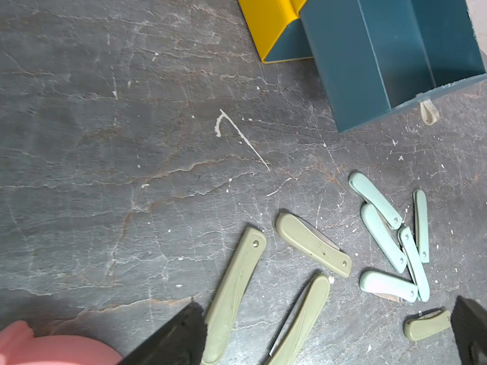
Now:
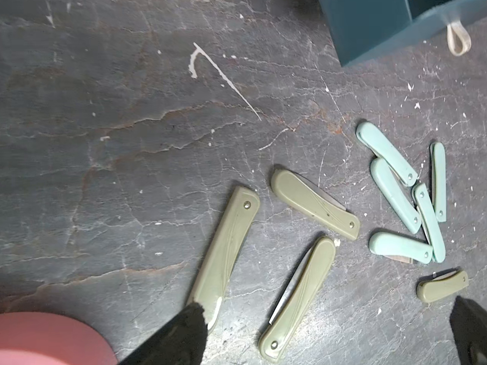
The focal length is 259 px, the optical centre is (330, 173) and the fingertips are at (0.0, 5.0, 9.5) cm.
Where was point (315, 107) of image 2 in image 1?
[315, 160]
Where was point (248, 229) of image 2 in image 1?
[255, 266]
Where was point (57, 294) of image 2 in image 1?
[93, 320]
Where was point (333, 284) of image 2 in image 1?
[327, 320]
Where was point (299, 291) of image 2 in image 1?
[296, 325]
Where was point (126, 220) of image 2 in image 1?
[155, 255]
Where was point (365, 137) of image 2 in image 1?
[356, 185]
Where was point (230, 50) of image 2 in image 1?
[248, 114]
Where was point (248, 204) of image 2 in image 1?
[256, 243]
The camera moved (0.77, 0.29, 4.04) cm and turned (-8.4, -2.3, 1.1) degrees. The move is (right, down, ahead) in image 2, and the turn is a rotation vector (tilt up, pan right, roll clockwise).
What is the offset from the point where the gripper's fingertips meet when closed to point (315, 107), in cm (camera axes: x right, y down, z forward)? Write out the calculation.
Same point in image 1: (315, 160)
Lens distortion: small, but non-square pixels can throw off triangulation
Estimated depth ≈ 24.8 cm
Right of the camera ≈ -1.4 cm
Down from the camera ≈ -5.9 cm
From the fingertips = (right, down, depth) - fingertips = (-1.4, -5.9, 24.8) - (0.0, 5.0, 9.5) = (-1.4, -10.9, 15.3) cm
Between the fingers? no
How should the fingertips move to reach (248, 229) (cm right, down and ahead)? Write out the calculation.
Same point in image 1: (255, 266)
Lens distortion: small
Without the rotation = (255, 266) rotated by (8.4, 2.3, -1.1) degrees = (270, 226)
Shift in x = 270 - 248 = 22 px
Pixels from centre = 270 - 330 = -60 px
Depth = (focal length × move right - pixels from centre × move ahead) / shift = (259 × 0.77 - (-60) × 4.04) / 22 = (199.43 - (-242.4)) / 22 = 441.83 / 22 = 20.1 cm
Right of the camera ≈ -6.4 cm
Down from the camera ≈ 4.1 cm
From the fingertips = (right, down, depth) - fingertips = (-6.4, 4.1, 20.1) - (0.0, 5.0, 9.5) = (-6.4, -0.9, 10.6) cm
Between the fingers? no
